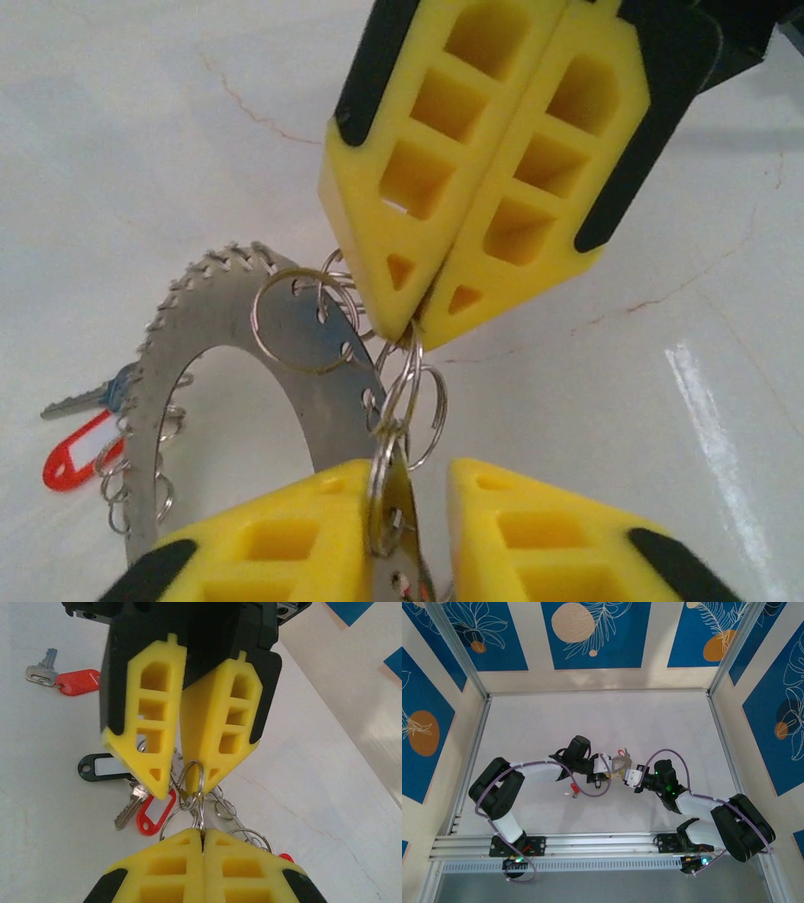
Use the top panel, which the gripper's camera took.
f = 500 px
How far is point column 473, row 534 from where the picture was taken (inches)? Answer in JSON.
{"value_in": 2.6}
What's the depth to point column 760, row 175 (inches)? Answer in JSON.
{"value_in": 8.3}
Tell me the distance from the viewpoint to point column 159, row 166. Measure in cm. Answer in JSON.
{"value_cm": 28.3}
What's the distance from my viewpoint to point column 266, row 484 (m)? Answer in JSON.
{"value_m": 0.179}
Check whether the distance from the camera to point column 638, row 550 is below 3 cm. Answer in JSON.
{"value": false}
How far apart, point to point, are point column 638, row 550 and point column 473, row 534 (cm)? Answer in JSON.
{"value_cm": 2.0}
